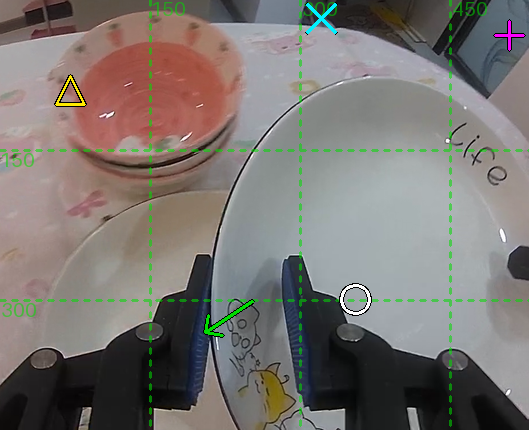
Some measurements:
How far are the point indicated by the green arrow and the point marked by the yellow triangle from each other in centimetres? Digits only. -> 18.7
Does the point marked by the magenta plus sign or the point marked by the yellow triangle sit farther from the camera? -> point marked by the magenta plus sign
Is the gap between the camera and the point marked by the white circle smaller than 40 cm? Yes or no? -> Yes
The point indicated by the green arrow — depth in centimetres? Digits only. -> 9.4
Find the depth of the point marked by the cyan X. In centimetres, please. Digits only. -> 171.3
